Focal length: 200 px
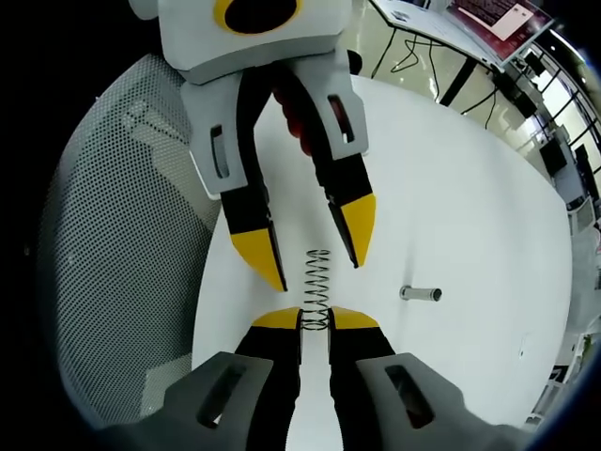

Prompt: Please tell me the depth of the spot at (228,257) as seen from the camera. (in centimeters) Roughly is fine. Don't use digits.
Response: Twenty centimetres.

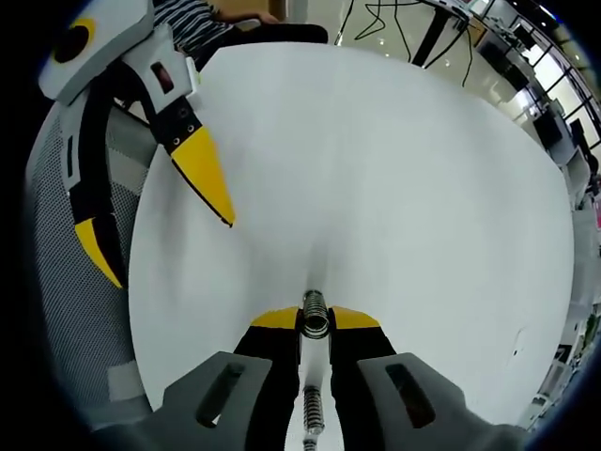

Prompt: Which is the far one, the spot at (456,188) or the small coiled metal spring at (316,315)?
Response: The spot at (456,188).

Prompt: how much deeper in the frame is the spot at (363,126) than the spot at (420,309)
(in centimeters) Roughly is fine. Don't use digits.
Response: Four centimetres.

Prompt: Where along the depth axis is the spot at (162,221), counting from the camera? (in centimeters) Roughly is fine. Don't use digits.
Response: Seventeen centimetres.

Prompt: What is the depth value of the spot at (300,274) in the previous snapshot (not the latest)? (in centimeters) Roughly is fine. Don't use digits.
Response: Nineteen centimetres.

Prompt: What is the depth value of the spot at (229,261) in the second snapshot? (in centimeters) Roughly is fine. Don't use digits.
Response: Sixteen centimetres.

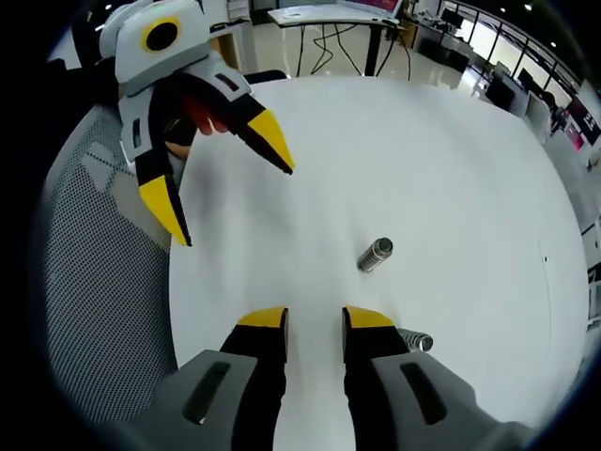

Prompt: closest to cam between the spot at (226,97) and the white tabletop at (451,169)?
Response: The spot at (226,97).

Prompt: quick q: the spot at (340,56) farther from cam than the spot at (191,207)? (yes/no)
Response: Yes.

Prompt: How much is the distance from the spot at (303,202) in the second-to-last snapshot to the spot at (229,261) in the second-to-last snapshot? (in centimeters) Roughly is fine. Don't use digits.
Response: Eight centimetres.

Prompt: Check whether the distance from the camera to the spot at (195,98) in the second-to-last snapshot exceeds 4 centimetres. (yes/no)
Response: Yes.

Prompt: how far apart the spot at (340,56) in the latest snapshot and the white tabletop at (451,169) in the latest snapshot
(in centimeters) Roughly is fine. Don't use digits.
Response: One hundred ninety-three centimetres.

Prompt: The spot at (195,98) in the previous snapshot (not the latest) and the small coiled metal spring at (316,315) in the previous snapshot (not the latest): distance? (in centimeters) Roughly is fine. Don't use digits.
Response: Thirteen centimetres.

